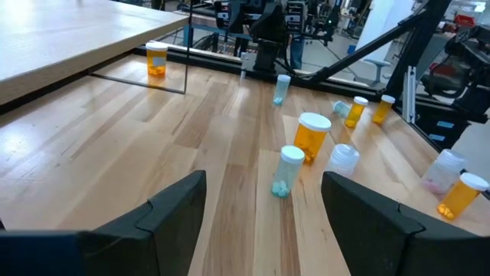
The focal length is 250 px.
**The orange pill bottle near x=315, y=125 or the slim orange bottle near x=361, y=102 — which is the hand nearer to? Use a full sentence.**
Among the orange pill bottle near x=315, y=125 and the slim orange bottle near x=361, y=102, the end effector's fingertips are closer to the orange pill bottle.

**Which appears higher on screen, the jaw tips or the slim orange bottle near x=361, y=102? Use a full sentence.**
The slim orange bottle near x=361, y=102 is higher in the image.

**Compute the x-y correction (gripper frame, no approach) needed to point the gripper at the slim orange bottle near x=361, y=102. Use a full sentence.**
To line the gripper up with the slim orange bottle near x=361, y=102 in its own frame, it should move 21.4 cm to the right and 4.1 cm down.

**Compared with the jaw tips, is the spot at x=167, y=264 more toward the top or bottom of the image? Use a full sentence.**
The spot at x=167, y=264 is nearer the bottom of the image than the jaw tips.

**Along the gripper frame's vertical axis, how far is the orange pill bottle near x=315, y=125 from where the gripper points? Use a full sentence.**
For the arm to point straight at the orange pill bottle near x=315, y=125, its up/down shift in the gripper's frame is 4.2 cm down.

